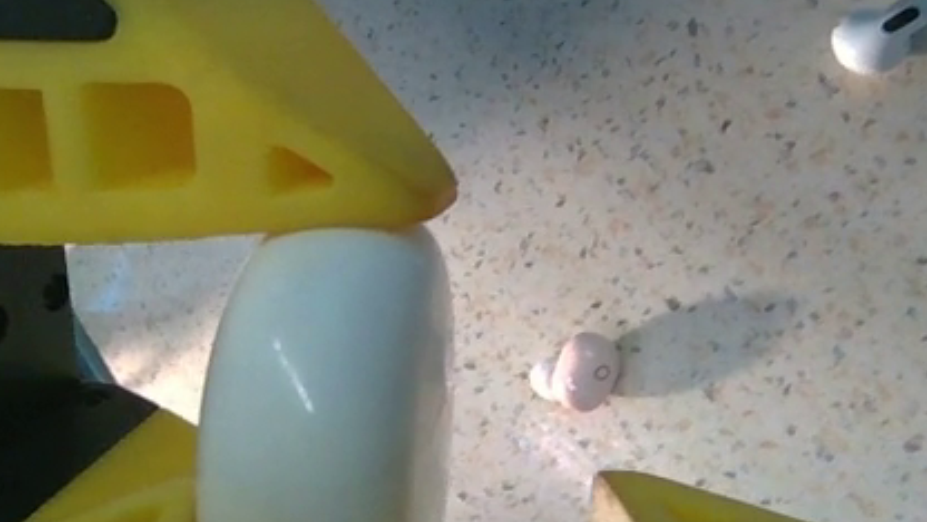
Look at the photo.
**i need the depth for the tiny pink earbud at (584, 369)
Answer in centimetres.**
Roughly 23.0 centimetres.

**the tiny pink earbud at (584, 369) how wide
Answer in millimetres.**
Roughly 17 millimetres.

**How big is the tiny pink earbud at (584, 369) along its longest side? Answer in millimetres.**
Roughly 25 millimetres.

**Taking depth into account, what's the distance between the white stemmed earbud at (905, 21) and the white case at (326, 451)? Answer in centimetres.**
Roughly 17.3 centimetres.

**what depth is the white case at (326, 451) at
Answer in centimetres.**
Roughly 7.2 centimetres.

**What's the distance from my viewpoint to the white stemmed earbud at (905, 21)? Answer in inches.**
Roughly 7.4 inches.

